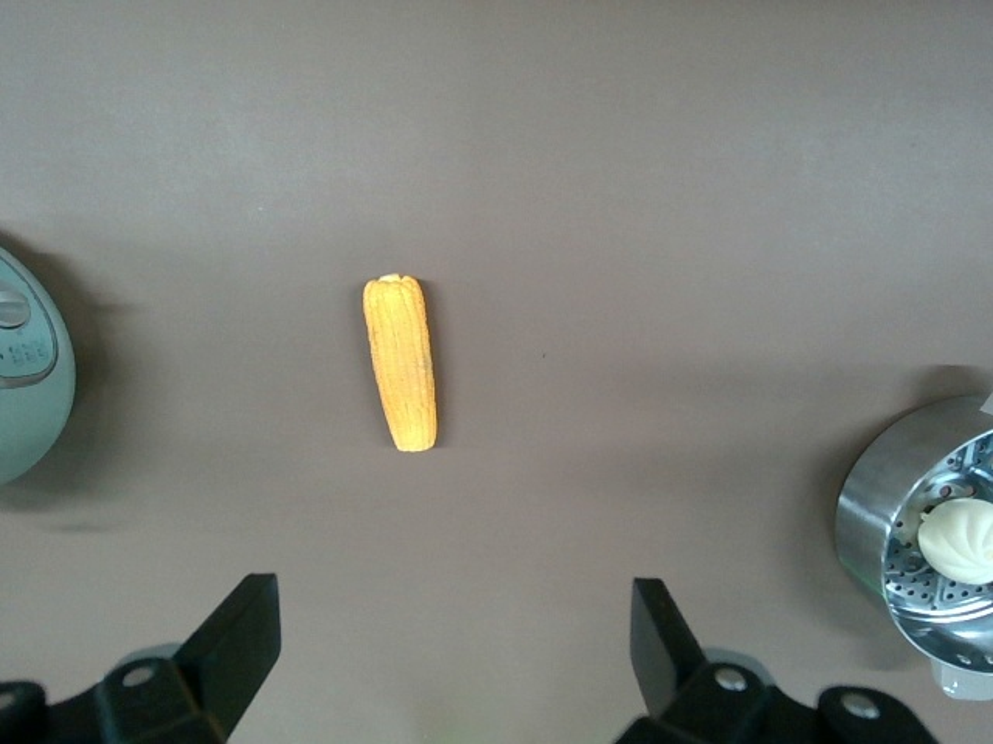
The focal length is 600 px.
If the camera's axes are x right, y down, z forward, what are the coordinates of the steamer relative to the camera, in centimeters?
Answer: [40.4, 15.6, 57.6]
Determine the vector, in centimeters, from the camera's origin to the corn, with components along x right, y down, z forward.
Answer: [-8.2, -0.8, 49.9]
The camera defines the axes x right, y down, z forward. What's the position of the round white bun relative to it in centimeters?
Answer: [41.7, 15.2, 54.0]
